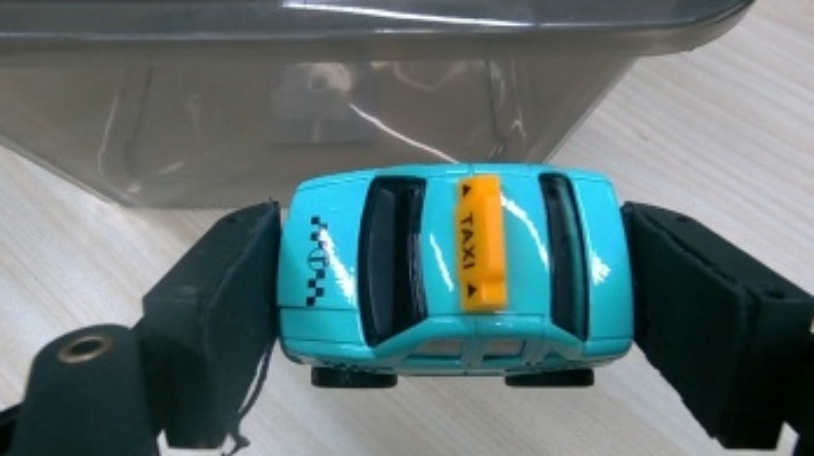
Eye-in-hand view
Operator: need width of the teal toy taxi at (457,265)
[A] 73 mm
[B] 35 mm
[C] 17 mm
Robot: B
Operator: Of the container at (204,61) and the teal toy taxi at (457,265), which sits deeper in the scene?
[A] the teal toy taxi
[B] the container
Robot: B
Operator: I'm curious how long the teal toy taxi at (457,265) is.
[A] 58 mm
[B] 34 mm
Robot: A
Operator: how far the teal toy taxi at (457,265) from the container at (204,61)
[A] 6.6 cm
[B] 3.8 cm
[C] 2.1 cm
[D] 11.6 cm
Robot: A
